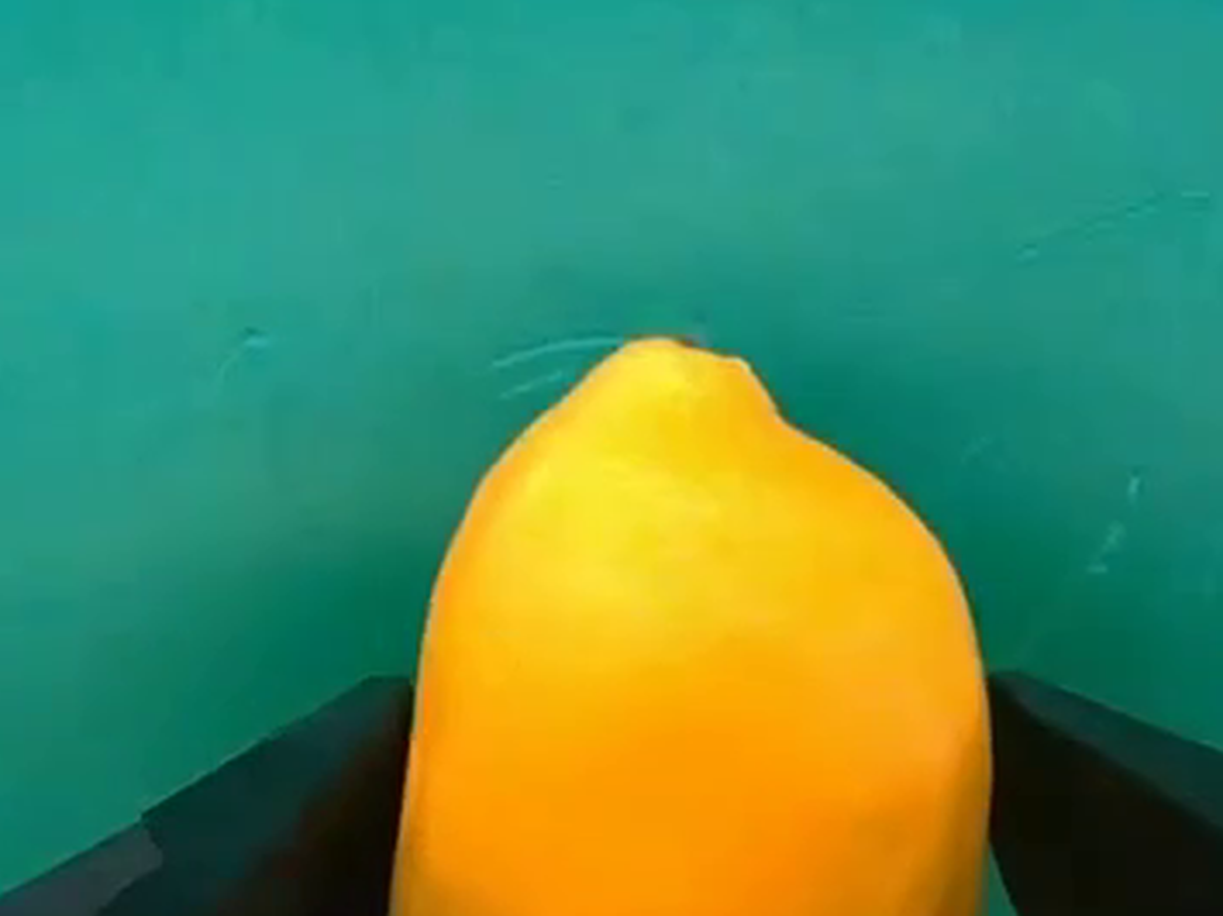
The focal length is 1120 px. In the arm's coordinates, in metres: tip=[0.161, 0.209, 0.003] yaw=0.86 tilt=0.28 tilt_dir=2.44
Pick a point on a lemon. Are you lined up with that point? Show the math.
Lemon: at (676, 773)
Where the gripper would land: (687, 740)
Error right in the image ~ -0.003 m
Error up in the image ~ 0.005 m (measured in the arm's xy plane; from this camera angle, the point appears below the landing spot)
Image right, in the arm's axes = (cos(yaw), sin(yaw)) = (cos(0.86), sin(0.86)) = (0.652, 0.758)
Image up, in the arm's axes = (-sin(yaw), cos(yaw)) = (-0.758, 0.652)
Move = error right * image right + error up * image up = -0.003 * (0.652, 0.758) + 0.005 * (-0.758, 0.652) = (-0.006, 0.001) m
Target = tip + move = (0.161, 0.209) + (-0.006, 0.001) = (0.155, 0.210) m
Length of the move = sqrt((-0.006)**2 + 0.001**2) = 0.006 m
Lined up (within 0.02 m)? 0.006 < 0.02, so yes
